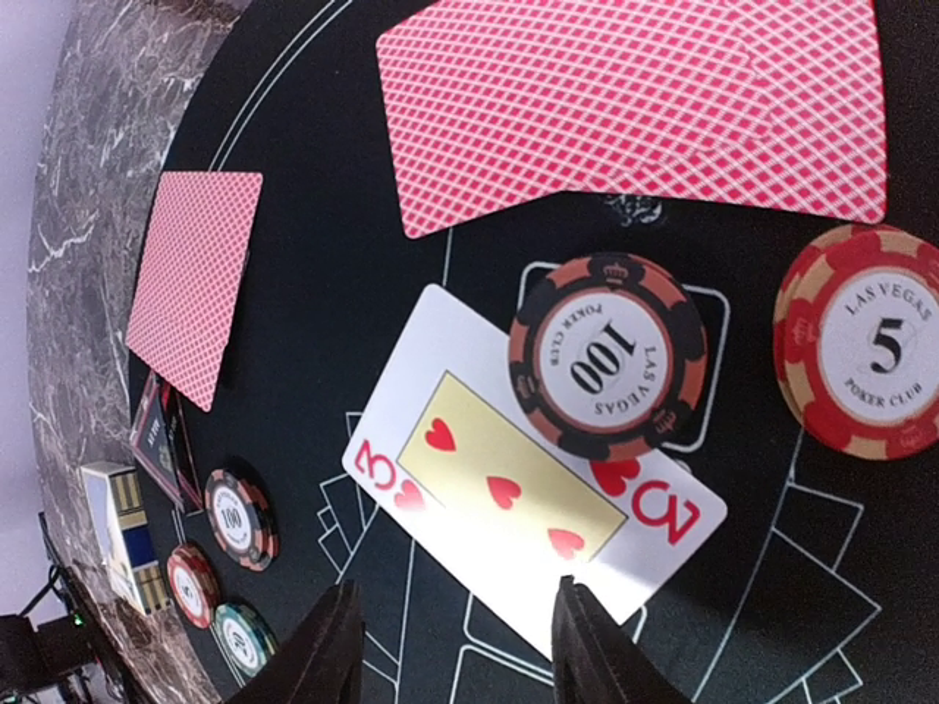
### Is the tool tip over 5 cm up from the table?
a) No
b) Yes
a) No

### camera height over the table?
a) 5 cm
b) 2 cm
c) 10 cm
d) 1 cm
c) 10 cm

